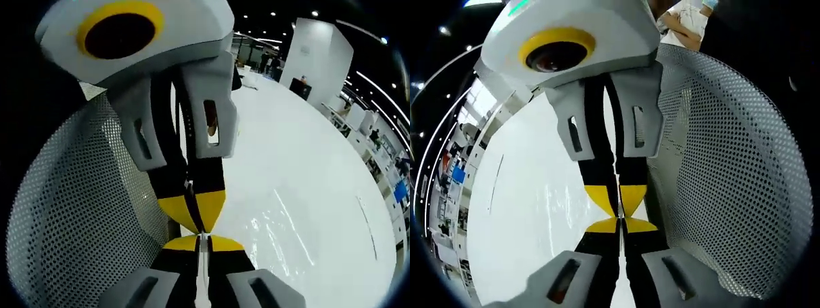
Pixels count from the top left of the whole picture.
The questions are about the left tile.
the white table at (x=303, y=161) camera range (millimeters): 330
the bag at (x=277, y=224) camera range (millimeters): 194
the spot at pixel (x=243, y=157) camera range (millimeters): 297
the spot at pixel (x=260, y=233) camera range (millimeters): 181
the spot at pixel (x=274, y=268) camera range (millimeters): 139
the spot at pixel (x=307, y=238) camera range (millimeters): 173
